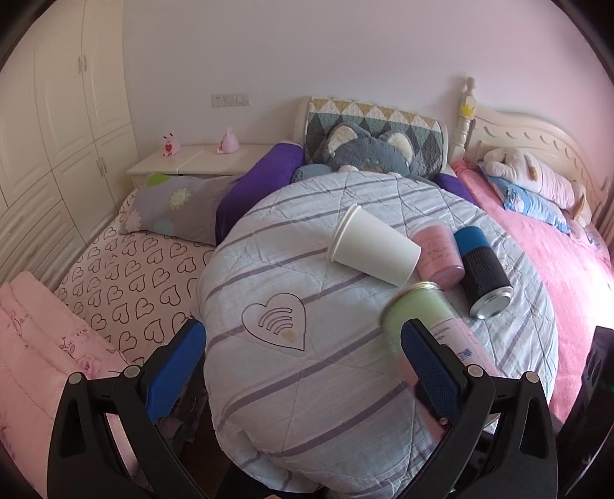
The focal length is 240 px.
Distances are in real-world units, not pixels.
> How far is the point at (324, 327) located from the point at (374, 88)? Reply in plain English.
Straight-line distance, the point at (324, 327) to the point at (374, 88): 1.218 meters.
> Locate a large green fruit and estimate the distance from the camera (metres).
I don't see the large green fruit anywhere in the frame.
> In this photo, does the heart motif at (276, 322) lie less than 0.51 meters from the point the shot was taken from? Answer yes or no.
yes
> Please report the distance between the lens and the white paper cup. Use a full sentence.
Looking through the camera, the white paper cup is about 0.244 meters away.
